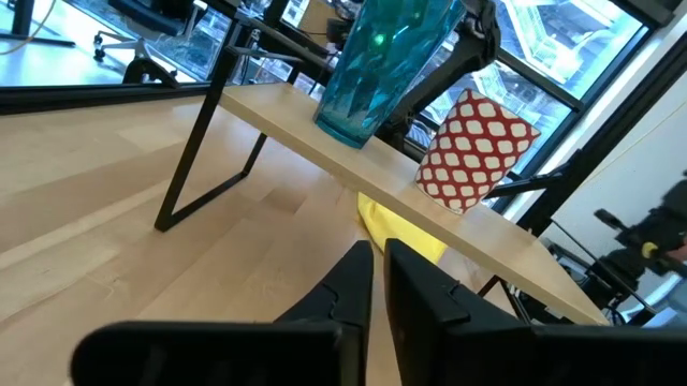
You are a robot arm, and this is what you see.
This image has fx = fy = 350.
Measured in 3D, the distance from the spot at column 281, row 149 to the spot at column 404, row 100 is 10.9 in.
The spot at column 207, row 55 has a depth from the camera of 131.0 in.
The estimated depth of the spot at column 139, row 27 from the camera is 111.3 in.
In terms of distance to the camera, between the spot at column 552, row 186 and the spot at column 31, row 152 the larger belongs to the spot at column 552, row 186.
Comparing the spot at column 281, row 149 with the spot at column 103, row 292, the object at greater depth is the spot at column 281, row 149.
The depth of the spot at column 404, row 100 is 29.0 in.
